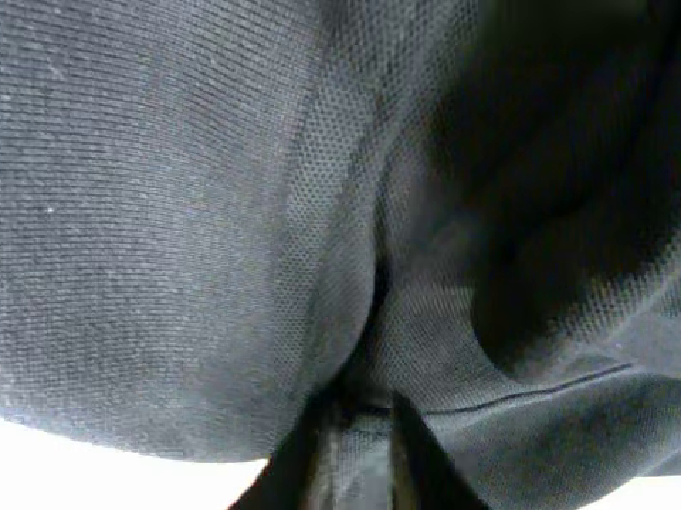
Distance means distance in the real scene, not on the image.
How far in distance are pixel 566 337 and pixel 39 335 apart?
0.319 feet

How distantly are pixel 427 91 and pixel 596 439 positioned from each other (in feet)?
0.400

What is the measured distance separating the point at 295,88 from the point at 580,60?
52 mm

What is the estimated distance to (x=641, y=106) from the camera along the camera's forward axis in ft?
0.267

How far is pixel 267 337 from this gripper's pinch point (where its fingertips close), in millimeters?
26

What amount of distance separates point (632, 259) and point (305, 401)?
7.3 cm

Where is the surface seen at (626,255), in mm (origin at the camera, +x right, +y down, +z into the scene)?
(54, 0, 84)

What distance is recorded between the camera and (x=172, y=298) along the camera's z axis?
87mm

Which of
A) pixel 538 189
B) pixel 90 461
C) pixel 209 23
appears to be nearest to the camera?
pixel 209 23

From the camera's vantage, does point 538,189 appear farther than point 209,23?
Yes

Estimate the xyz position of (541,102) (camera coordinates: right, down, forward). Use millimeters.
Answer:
(38, -29, 84)

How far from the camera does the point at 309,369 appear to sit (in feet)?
0.329

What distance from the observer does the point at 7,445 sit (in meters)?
0.110

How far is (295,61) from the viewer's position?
75 mm

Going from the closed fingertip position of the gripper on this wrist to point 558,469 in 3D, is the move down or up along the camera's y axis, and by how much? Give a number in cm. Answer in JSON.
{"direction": "down", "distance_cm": 3.2}

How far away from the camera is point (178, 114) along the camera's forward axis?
7.7 centimetres

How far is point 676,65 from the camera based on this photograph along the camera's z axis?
76mm

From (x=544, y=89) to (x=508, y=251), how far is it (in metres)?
0.033

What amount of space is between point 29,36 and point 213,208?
36mm

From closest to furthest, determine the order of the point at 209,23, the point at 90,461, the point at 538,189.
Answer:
the point at 209,23, the point at 538,189, the point at 90,461

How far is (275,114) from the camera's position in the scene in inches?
3.10

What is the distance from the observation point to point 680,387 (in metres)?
0.137

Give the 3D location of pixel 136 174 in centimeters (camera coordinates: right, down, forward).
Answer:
(-3.4, -1.3, 7.9)

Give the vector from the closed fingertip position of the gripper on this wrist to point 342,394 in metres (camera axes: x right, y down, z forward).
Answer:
(-0.004, -0.002, 0.010)

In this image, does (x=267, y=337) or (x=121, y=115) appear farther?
(x=267, y=337)

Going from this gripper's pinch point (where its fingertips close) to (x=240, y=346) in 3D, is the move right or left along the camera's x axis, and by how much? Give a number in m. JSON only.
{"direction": "left", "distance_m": 0.025}
